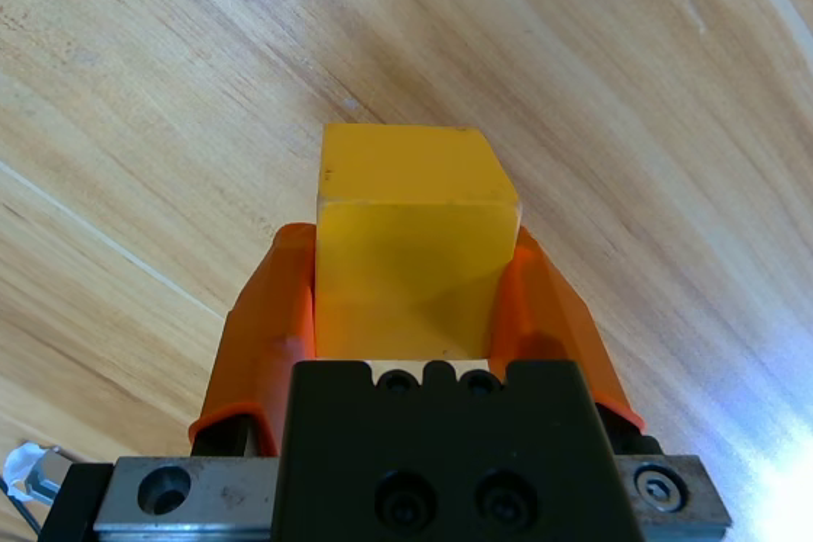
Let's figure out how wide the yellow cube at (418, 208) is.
41 mm.

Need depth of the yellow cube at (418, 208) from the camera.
113 mm.

